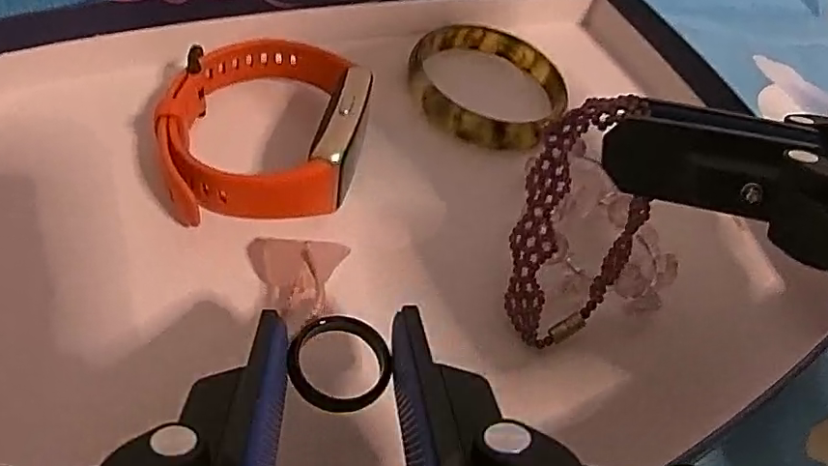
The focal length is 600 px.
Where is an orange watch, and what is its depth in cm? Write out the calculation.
Location: (307, 190)
Opposite edges: (156, 138), (364, 122)
Size in pixels = sqrt((364 - 156)^2 + (138 - 122)^2) = 209 px
True size: about 5.8 cm
Depth = focal length * true size / size in pixels = 600 * 5.8 / 209 = 16.7 cm
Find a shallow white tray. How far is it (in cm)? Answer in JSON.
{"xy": [22, 308], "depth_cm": 13.6}
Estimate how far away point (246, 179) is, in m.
0.15
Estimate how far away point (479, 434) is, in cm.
7.9
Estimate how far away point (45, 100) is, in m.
0.18
